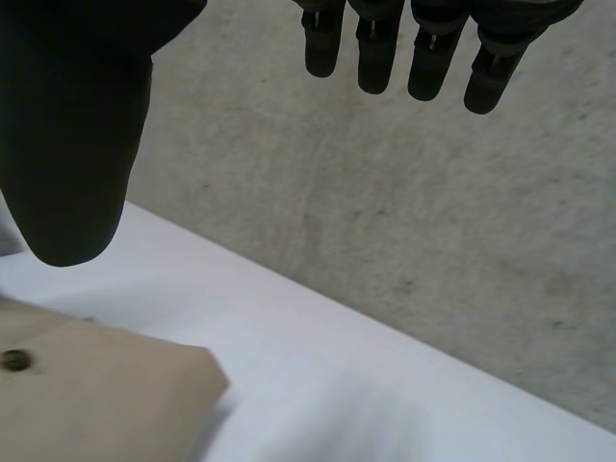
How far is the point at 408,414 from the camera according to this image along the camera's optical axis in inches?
15.75

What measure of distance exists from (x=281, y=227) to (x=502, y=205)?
0.355 metres

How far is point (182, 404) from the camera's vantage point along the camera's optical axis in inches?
9.93

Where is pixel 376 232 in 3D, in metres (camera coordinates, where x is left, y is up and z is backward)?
(-0.115, -0.007, -0.605)

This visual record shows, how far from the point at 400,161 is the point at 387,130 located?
5.2 cm

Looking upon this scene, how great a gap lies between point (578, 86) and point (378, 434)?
1.567ft

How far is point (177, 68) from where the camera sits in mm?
749

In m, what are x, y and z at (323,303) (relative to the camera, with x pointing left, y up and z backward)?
(-0.031, -0.124, -0.620)

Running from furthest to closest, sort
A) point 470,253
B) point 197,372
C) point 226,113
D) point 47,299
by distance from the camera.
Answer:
point 226,113 > point 470,253 > point 47,299 > point 197,372

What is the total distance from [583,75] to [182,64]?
663 millimetres

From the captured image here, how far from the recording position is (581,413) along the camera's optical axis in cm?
50.4

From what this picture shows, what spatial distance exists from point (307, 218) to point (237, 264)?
0.151 meters

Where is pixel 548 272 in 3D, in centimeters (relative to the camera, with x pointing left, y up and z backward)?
(-32.8, -6.0, -50.6)

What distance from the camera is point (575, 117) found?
47.6cm

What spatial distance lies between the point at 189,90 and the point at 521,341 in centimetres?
71.5

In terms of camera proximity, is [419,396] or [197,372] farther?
[419,396]

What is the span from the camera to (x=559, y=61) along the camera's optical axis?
0.477 metres

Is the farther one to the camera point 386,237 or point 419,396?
point 386,237

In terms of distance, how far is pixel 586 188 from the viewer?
478 mm

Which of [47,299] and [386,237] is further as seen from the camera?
[386,237]

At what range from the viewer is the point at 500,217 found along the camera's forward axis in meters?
0.525

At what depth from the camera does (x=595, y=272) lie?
0.483 meters

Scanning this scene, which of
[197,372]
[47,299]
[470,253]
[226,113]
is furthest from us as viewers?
[226,113]
